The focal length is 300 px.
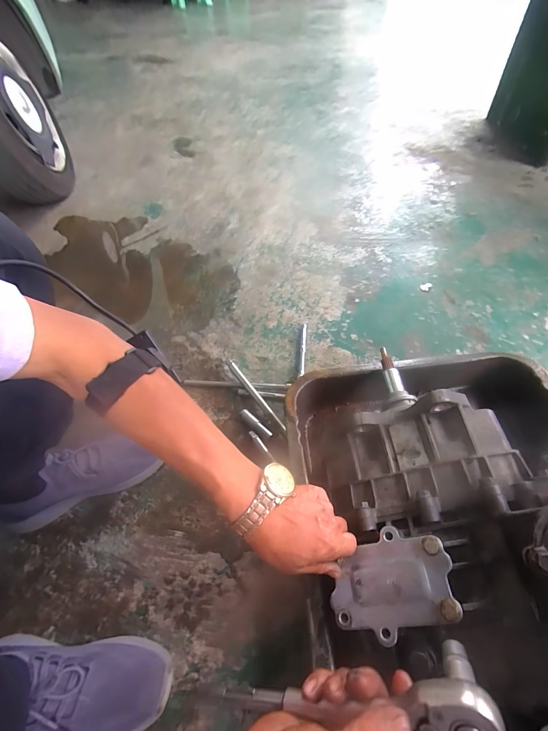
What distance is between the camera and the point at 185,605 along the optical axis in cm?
42.0

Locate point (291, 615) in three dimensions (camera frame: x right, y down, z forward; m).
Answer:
(0.028, 0.359, 0.389)

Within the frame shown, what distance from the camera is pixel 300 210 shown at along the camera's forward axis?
1.070 metres

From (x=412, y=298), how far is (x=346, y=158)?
787mm

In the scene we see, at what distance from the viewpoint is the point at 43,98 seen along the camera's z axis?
4.132 feet

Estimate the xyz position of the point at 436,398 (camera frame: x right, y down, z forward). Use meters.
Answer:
(0.195, 0.042, 0.335)

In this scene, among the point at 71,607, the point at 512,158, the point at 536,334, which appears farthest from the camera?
the point at 512,158

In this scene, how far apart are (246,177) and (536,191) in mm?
977

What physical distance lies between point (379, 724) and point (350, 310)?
0.702 m

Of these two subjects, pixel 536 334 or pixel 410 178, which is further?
pixel 410 178

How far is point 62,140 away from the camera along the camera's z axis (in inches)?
52.58

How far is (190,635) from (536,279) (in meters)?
1.019

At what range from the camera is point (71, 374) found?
0.271 meters

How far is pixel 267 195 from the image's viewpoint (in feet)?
3.763

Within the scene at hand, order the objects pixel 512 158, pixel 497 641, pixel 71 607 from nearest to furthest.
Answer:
pixel 497 641 < pixel 71 607 < pixel 512 158

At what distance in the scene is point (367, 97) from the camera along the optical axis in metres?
1.599

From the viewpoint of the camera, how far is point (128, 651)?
0.370 metres

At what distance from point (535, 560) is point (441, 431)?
0.502 ft

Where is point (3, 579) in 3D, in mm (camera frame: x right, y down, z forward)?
(-407, 334, 477)

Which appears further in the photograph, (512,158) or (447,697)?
(512,158)

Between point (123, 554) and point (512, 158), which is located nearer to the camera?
point (123, 554)

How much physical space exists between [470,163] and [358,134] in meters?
0.489

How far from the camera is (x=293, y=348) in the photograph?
0.695 m
